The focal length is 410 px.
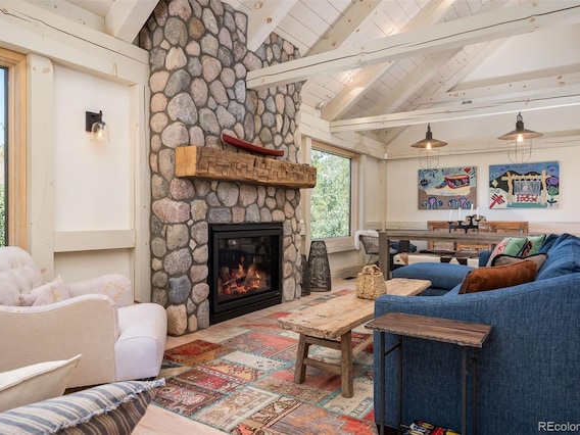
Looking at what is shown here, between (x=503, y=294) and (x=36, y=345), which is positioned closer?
(x=503, y=294)

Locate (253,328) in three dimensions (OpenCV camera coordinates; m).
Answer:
(-0.34, 1.04, 3.83)

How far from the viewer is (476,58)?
7.26 m

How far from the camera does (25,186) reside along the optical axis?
2.87 meters

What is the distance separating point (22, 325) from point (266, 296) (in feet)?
8.99

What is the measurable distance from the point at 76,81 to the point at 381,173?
21.4 feet

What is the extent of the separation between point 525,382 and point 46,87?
3422mm

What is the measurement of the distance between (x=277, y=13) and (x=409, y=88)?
330 cm

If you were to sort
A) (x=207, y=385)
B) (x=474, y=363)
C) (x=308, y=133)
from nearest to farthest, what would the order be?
(x=474, y=363) → (x=207, y=385) → (x=308, y=133)

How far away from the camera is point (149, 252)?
12.1ft

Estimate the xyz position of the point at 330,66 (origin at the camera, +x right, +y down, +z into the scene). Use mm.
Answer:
(371, -1394, 3810)

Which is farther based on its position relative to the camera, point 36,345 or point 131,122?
point 131,122

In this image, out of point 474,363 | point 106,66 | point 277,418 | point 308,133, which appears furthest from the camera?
point 308,133

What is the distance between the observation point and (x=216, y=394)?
2.43 metres

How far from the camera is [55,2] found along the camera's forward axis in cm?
302

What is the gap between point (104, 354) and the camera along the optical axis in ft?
7.57

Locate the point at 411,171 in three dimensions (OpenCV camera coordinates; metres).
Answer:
(2.46, -0.95, 8.45)

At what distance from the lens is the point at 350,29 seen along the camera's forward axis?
482 centimetres

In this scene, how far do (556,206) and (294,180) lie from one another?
511 cm

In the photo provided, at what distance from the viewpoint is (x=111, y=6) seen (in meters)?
3.32

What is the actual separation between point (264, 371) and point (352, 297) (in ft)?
2.80

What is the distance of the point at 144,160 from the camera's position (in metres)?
3.64

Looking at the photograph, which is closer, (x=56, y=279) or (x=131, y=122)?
(x=56, y=279)
